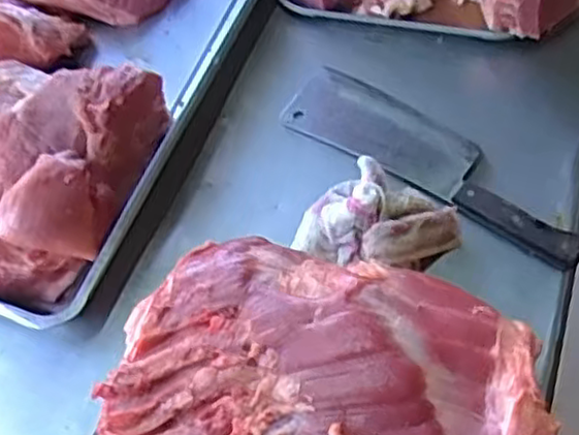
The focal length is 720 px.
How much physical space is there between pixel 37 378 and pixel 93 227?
0.16 m

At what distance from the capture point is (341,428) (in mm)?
487

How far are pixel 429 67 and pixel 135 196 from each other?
35.6 cm

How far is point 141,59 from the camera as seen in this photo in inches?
35.86

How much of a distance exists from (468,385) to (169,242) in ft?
1.26

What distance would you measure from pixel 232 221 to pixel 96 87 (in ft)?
0.65

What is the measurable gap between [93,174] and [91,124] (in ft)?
0.18

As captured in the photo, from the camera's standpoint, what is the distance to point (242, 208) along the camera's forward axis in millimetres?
777

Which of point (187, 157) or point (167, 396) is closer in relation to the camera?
point (167, 396)

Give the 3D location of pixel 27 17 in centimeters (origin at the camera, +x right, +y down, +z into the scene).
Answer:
(-29.3, -22.1, 87.1)

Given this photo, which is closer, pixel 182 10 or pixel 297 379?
pixel 297 379

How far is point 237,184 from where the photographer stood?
0.79m

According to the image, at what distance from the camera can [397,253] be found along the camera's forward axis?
68.1 cm

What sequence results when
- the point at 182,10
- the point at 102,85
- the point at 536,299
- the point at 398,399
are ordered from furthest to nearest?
1. the point at 182,10
2. the point at 102,85
3. the point at 536,299
4. the point at 398,399

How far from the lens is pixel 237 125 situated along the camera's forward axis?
2.736 ft

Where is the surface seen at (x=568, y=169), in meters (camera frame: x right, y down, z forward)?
(0.292, -0.049, 0.739)

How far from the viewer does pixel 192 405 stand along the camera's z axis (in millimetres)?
520

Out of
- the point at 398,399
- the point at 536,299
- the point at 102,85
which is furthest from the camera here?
the point at 102,85

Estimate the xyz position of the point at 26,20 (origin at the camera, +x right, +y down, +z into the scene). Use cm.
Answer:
(-29.3, -21.7, 86.8)

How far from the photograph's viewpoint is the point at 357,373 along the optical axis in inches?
19.71

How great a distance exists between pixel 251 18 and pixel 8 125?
30.1cm

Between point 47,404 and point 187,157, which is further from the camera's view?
point 187,157

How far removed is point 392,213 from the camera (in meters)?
0.70
